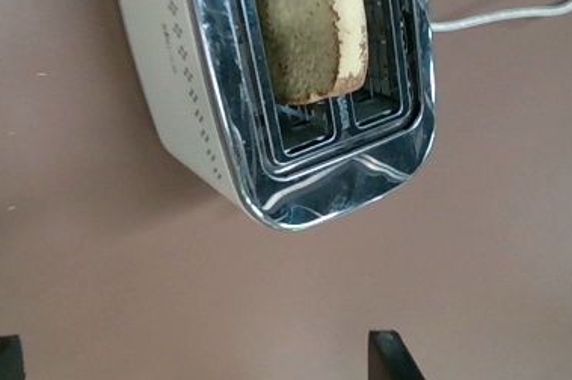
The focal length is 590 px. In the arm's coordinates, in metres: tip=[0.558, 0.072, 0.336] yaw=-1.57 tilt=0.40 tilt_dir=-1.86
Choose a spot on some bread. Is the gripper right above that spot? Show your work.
Bread: pixel (307, 6)
Where the gripper would land: (63, 121)
Gap right in the picture: about 0.108 m
Gap up in the picture: about 0.089 m
Picture right, in the arm's axes = (cos(yaw), sin(yaw)) = (cos(-1.57), sin(-1.57)) = (0.001, -1.000)
Picture up, in the arm's axes = (-sin(yaw), cos(yaw)) = (1.000, 0.001)
Move = gap right * picture right + gap up * picture up = 0.108 * (0.001, -1.000) + 0.089 * (1.000, 0.001) = (0.089, -0.108) m
New position = tip + move = (0.558, 0.072) + (0.089, -0.108) = (0.647, -0.036) m
Length of the move = sqrt(0.089^2 + (-0.108)^2) = 0.140 m
Lined up (within 0.02 m)? 0.140 >= 0.02, so no
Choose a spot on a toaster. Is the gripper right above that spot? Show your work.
Toaster: pixel (160, 8)
Where the gripper would land: (63, 121)
Gap right in the picture: about 0.050 m
Gap up in the picture: about 0.088 m
Picture right, in the arm's axes = (cos(yaw), sin(yaw)) = (cos(-1.57), sin(-1.57)) = (0.001, -1.000)
Picture up, in the arm's axes = (-sin(yaw), cos(yaw)) = (1.000, 0.001)
Move = gap right * picture right + gap up * picture up = 0.050 * (0.001, -1.000) + 0.088 * (1.000, 0.001) = (0.088, -0.050) m
New position = tip + move = (0.558, 0.072) + (0.088, -0.050) = (0.646, 0.022) m
Length of the move = sqrt(0.088^2 + (-0.050)^2) = 0.101 m
Lined up (within 0.02 m)? 0.101 >= 0.02, so no
